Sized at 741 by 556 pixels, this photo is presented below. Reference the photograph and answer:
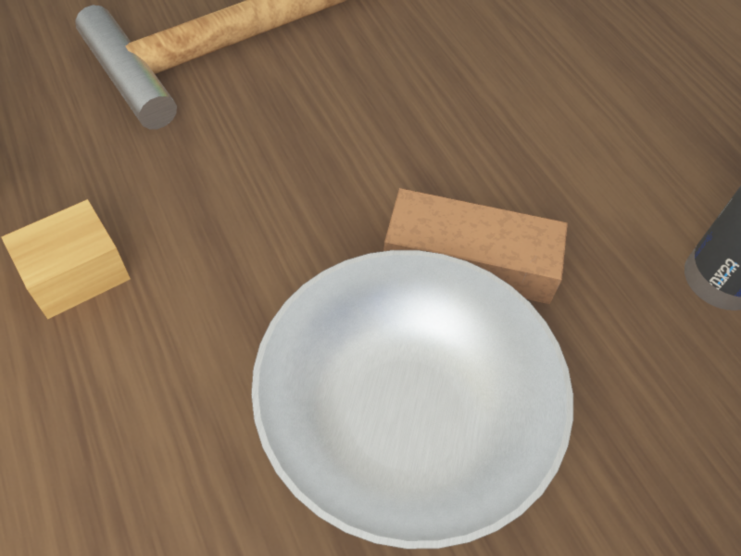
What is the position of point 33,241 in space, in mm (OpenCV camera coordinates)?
(-185, -20, 389)

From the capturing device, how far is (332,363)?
382 millimetres

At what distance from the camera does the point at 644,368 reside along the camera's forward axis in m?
0.397

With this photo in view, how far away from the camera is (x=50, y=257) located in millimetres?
384

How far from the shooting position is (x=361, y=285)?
38.5 cm

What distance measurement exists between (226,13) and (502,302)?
30.1 centimetres

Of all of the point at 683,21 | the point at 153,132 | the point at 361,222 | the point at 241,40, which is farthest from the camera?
the point at 683,21

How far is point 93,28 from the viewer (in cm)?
49.7

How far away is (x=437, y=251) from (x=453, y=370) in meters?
0.067

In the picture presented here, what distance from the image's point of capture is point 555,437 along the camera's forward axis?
33.4 centimetres

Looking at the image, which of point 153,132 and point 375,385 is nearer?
point 375,385

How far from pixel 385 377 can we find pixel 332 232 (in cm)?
10.5

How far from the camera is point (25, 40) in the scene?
524 millimetres

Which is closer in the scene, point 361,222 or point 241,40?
point 361,222

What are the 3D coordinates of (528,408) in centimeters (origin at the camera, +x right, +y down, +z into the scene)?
(8.1, 6.6, 36.0)

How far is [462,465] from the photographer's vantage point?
0.358 metres

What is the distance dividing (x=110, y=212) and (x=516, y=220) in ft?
0.819
